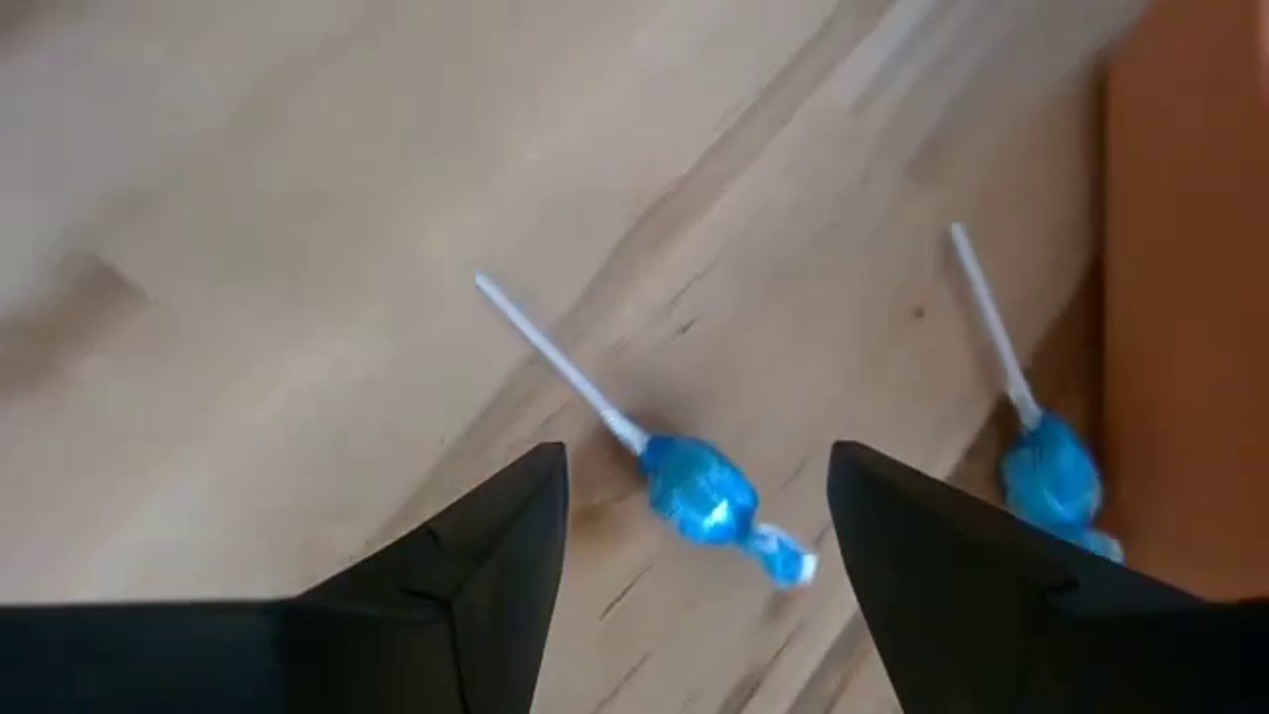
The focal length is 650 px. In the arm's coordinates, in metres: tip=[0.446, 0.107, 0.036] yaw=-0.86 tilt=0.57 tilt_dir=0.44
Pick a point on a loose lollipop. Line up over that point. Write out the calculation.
Loose lollipop: at (694, 486)
Where the gripper would land: (678, 470)
Gap right in the image: about 0.003 m
Gap up in the image: about -0.003 m
Image right, in the arm's axes = (cos(yaw), sin(yaw)) = (cos(-0.86), sin(-0.86)) = (0.652, -0.758)
Image up, in the arm's axes = (-sin(yaw), cos(yaw)) = (0.758, 0.652)
Move = gap right * image right + gap up * image up = 0.003 * (0.652, -0.758) + (-0.003) * (0.758, 0.652) = (0.000, -0.004) m
Goal = tip + move = (0.446, 0.107) + (0.000, -0.004) = (0.446, 0.103) m
Length of the move = sqrt(0.000^2 + (-0.004)^2) = 0.004 m
Lined up before moving (within 0.02 m)? 0.004 < 0.02, so yes
